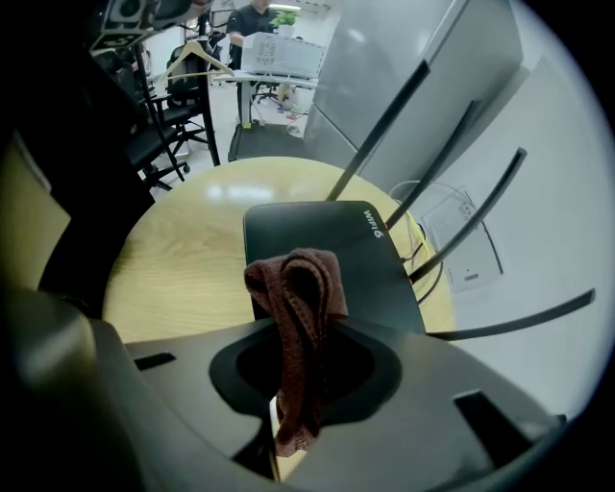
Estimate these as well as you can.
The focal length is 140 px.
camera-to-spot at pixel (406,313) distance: 13.9 cm.
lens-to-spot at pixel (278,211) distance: 15.4 cm.
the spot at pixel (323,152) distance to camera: 59.6 cm.
